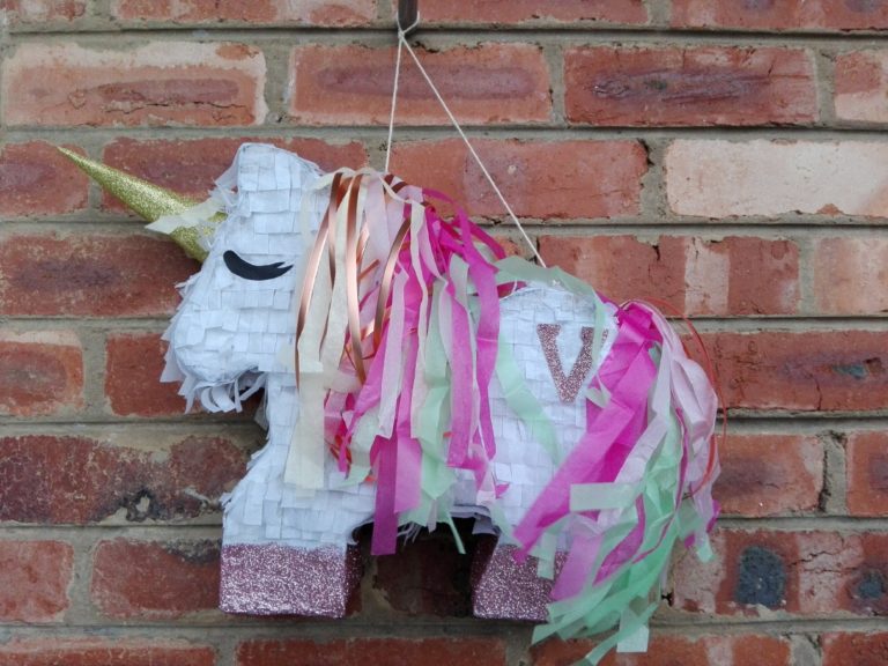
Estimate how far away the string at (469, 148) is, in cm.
54.0
